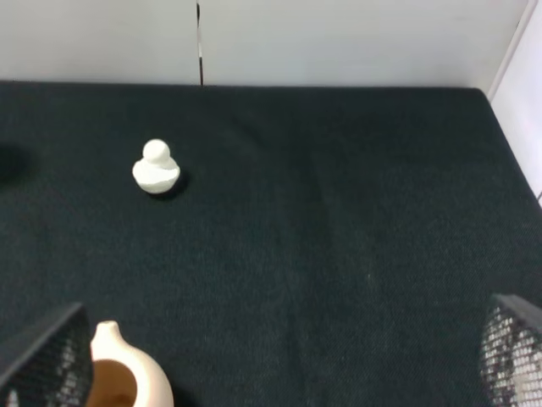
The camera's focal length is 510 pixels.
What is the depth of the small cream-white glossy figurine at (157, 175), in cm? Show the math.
True size ≈ 4.7 cm
Edges: (144, 148), (166, 191)
Apparent size = √((166 − 144)² + (191 − 148)²) = 48 px
Depth = focal length × true size ÷ apparent size = 510 × 4.7 ÷ 48 = 49.9 cm
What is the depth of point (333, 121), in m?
0.621
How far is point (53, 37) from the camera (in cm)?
59.7
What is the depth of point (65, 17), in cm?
58.0
